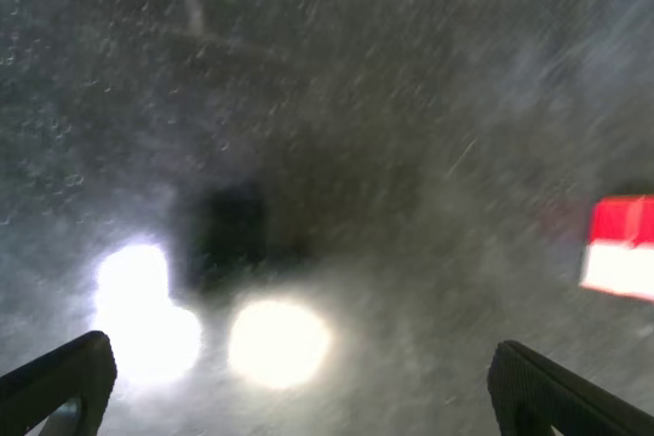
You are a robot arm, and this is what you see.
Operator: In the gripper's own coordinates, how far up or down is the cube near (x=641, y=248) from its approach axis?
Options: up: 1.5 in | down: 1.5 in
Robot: down: 1.5 in
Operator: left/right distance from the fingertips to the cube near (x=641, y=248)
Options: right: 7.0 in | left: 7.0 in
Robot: right: 7.0 in
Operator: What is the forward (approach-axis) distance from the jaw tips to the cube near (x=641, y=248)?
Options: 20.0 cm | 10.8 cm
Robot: 10.8 cm
